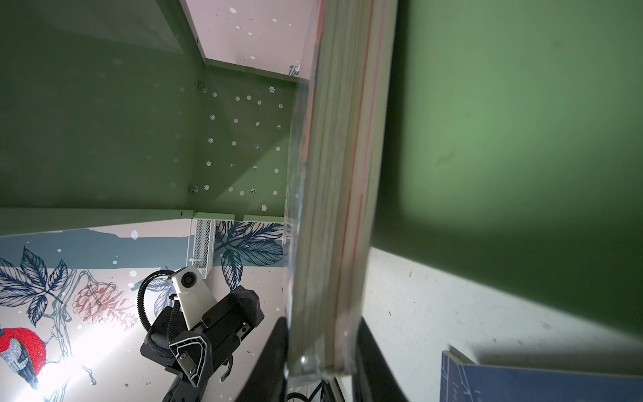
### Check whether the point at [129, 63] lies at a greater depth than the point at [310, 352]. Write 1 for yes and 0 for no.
1

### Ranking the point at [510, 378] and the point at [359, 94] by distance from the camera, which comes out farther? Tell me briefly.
The point at [510, 378], I'd say.

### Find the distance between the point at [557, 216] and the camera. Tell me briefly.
Roughly 0.040 metres.

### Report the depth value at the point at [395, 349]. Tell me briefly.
About 0.295 metres from the camera.

